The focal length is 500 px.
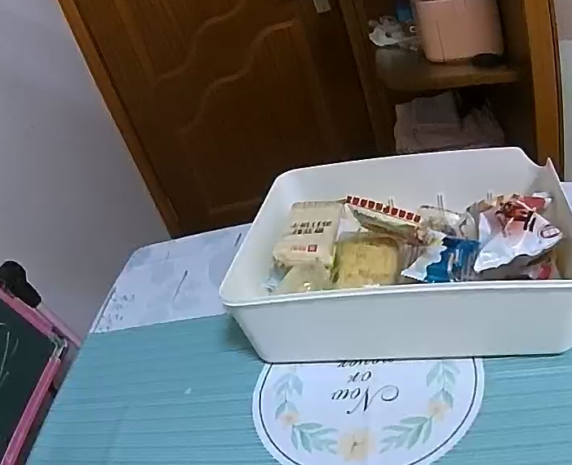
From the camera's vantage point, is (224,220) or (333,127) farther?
(224,220)

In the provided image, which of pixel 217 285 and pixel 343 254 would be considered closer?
pixel 343 254

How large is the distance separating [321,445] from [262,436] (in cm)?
5.6

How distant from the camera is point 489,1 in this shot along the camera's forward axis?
93.9 cm

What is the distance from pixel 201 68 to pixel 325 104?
1.411 ft

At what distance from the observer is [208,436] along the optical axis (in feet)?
1.350

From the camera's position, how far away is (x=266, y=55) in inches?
61.96

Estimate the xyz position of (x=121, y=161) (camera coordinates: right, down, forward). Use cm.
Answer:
(-58.6, -27.9, 174.2)

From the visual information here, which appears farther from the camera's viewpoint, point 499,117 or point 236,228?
point 499,117

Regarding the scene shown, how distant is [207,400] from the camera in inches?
17.69

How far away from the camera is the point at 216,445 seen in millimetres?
400

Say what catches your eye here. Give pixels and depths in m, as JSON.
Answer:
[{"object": "round emblem", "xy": [369, 413], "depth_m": 0.383}, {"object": "tabletop", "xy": [166, 400], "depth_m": 0.467}]

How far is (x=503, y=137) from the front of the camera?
3.956 feet

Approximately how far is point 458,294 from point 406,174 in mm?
243

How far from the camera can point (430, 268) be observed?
411 millimetres

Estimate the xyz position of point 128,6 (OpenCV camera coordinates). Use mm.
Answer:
(-514, -799, 1520)

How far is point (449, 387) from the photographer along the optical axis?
38.2cm

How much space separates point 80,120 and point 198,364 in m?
1.322
